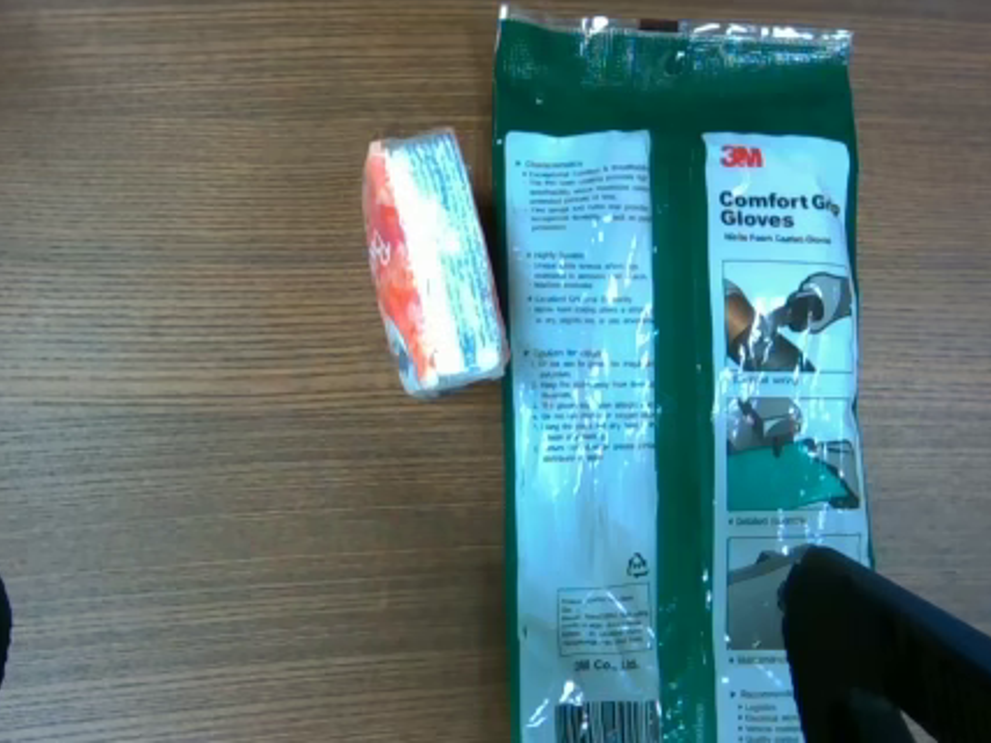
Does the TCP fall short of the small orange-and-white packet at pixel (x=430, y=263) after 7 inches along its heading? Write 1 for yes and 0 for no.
0
